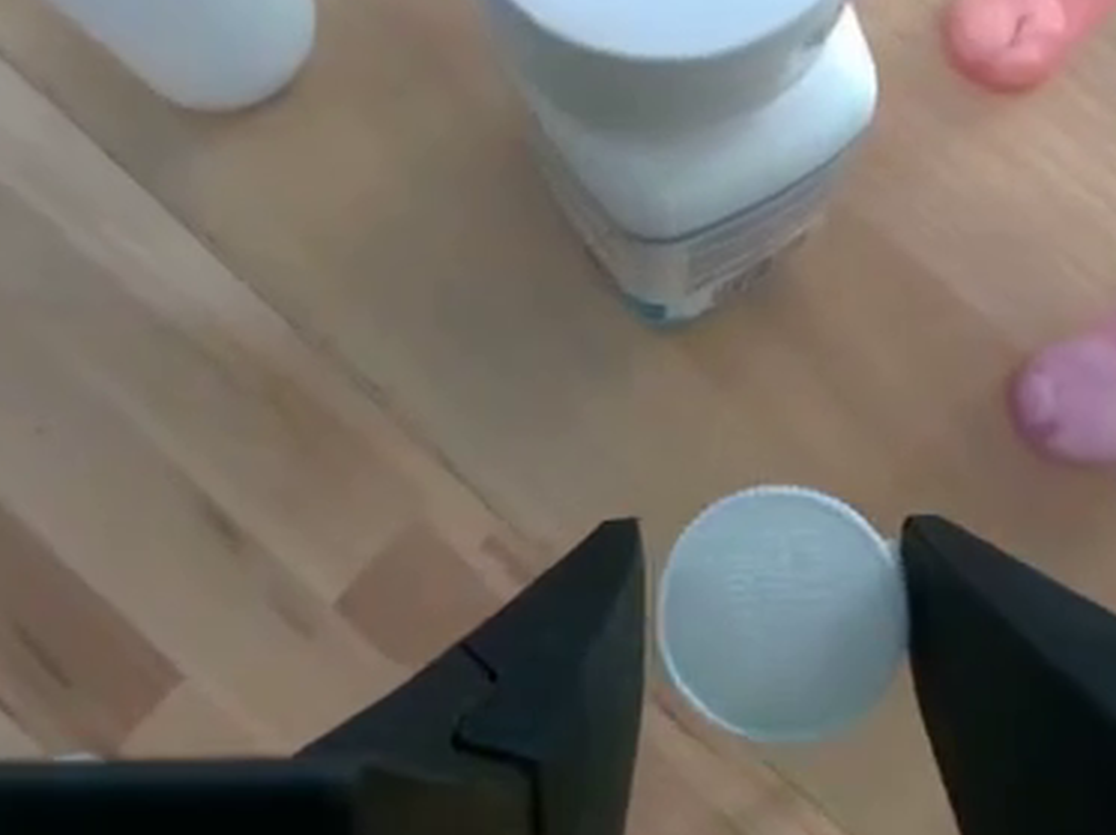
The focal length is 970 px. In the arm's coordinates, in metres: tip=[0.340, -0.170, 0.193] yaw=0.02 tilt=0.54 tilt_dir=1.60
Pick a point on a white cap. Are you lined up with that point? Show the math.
White cap: pixel (767, 612)
Going straight down, the gripper lands at: (790, 556)
Gap right in the image ≈ -0.003 m
Gap up in the image ≈ -0.006 m
Image right, in the arm's axes = (cos(yaw), sin(yaw)) = (cos(0.02), sin(0.02)) = (1.000, 0.020)
Image up, in the arm's axes = (-sin(yaw), cos(yaw)) = (-0.020, 1.000)
Move = gap right · image right + gap up · image up = -0.003 · (1.000, 0.020) + (-0.006) · (-0.020, 1.000) = (-0.003, -0.006) m
New position = tip + move = (0.340, -0.170) + (-0.003, -0.006) = (0.337, -0.176) m
Distance to move = √((-0.003)² + (-0.006)²) = 0.007 m
Lined up (within 0.02 m)? 0.007 < 0.02, so yes
